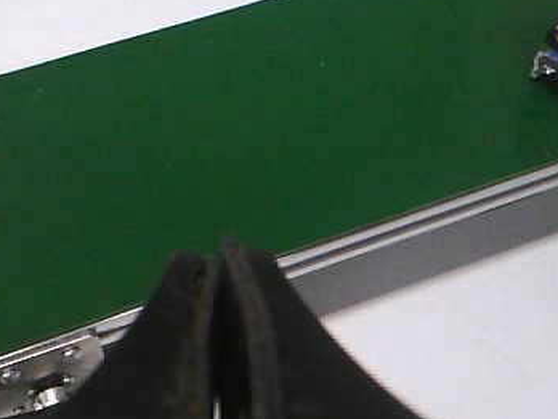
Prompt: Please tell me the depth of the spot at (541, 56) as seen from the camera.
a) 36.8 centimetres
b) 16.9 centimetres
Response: a) 36.8 centimetres

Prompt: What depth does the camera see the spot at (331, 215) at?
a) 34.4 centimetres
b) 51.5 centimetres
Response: a) 34.4 centimetres

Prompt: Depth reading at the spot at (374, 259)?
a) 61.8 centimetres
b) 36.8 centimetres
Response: b) 36.8 centimetres

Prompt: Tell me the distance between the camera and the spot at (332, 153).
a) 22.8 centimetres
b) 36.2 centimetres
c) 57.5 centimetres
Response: b) 36.2 centimetres

